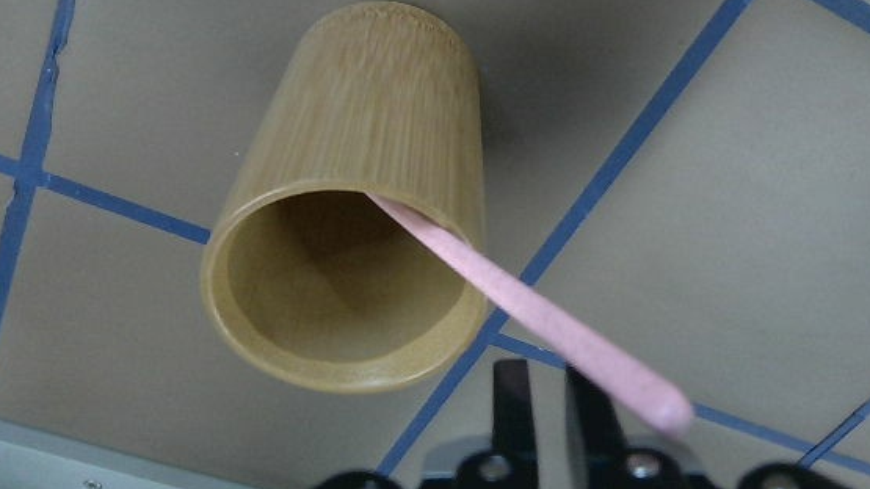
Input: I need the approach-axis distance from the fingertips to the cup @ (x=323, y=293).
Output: 9.5 centimetres
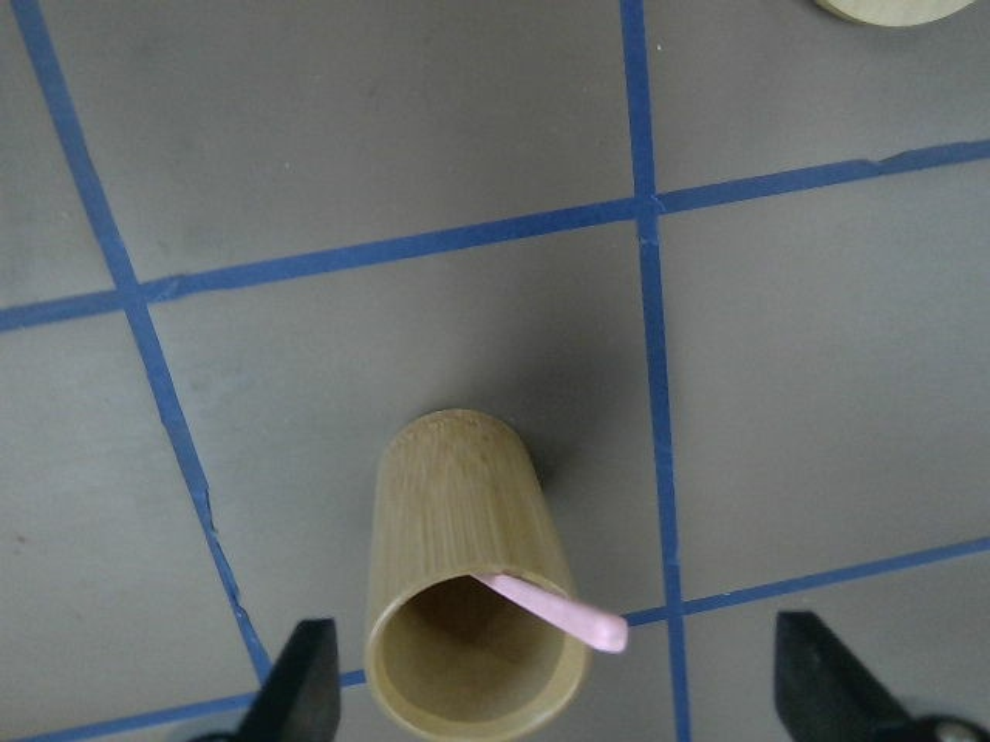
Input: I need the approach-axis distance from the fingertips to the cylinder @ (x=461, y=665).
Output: 13.5 centimetres
